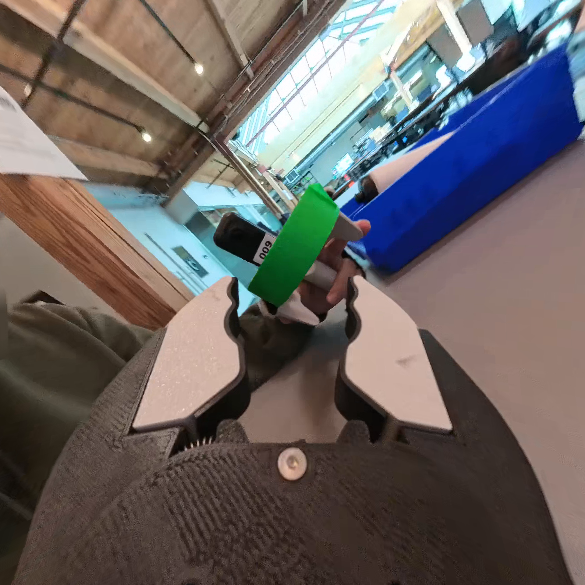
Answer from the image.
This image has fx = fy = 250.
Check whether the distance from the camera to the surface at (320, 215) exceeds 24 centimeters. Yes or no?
no

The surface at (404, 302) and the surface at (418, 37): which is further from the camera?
Of the surface at (404, 302) and the surface at (418, 37), the one farther from the camera is the surface at (418, 37).

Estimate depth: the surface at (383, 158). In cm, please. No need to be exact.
From the lens, the surface at (383, 158) is about 495 centimeters away.

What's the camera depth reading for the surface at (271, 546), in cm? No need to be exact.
From the viewpoint of this photo, the surface at (271, 546) is 4 centimeters away.

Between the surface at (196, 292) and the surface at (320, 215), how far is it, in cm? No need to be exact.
From the surface at (320, 215) to the surface at (196, 292) it is 465 centimeters.

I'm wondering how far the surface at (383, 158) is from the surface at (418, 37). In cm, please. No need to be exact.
The real-world distance between the surface at (418, 37) and the surface at (383, 158) is approximately 242 centimeters.

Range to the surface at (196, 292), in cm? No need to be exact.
The surface at (196, 292) appears at a camera distance of 445 centimeters.

